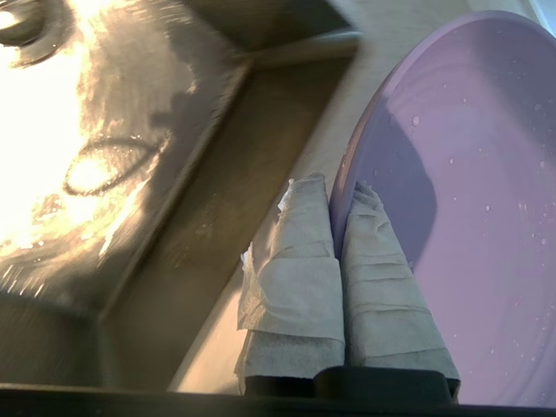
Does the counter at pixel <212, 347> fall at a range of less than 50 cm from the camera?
Yep
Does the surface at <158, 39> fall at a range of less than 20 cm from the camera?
Nope
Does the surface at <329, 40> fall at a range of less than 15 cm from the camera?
Nope
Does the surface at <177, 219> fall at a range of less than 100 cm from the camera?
Yep
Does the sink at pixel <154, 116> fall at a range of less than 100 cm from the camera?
Yep
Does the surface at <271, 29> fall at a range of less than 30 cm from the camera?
Nope
